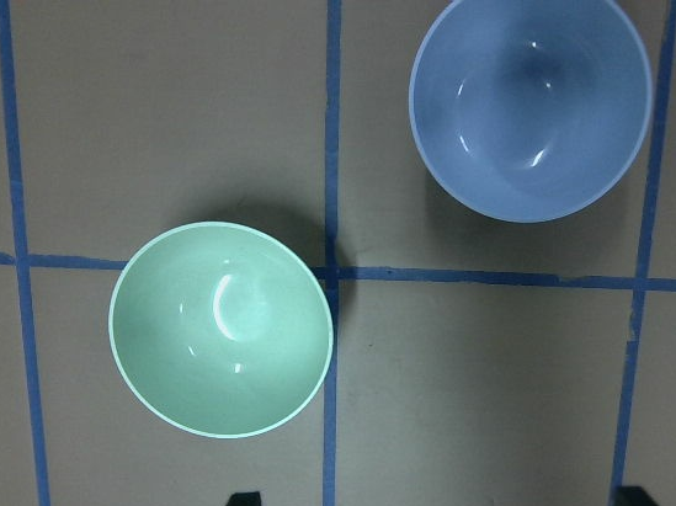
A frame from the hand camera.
(1) Please find the distance between the green bowl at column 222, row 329 and the gripper's fingertips. In mm, please. Number only.
Solution: 322
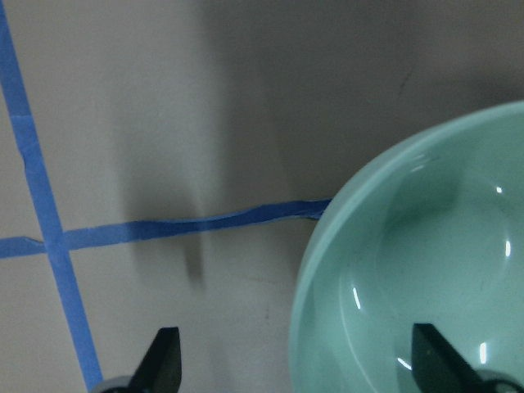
(2) Please find the distance between the green bowl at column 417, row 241 and the gripper's fingertips. In mm, please. Number only.
Solution: 71
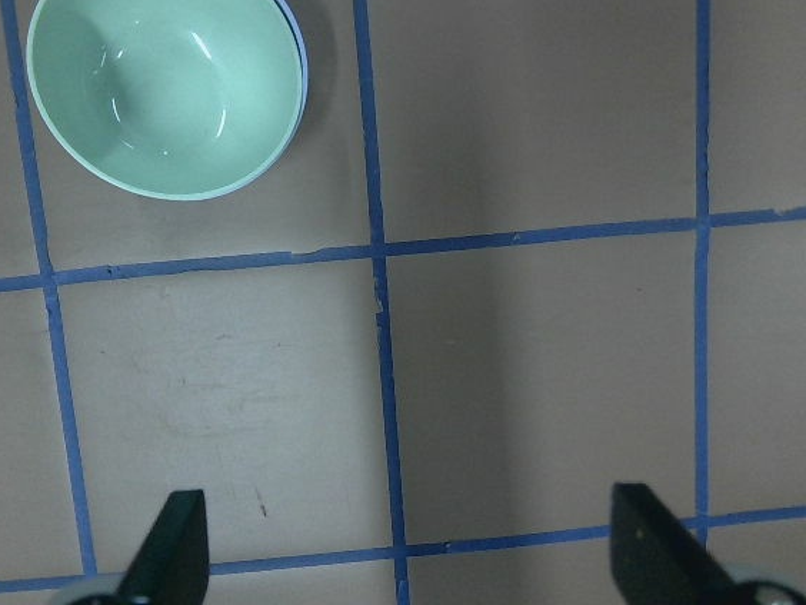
(3) Please find the distance between the green bowl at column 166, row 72 and the gripper's fingertips. In mm, please. Number only.
Solution: 374
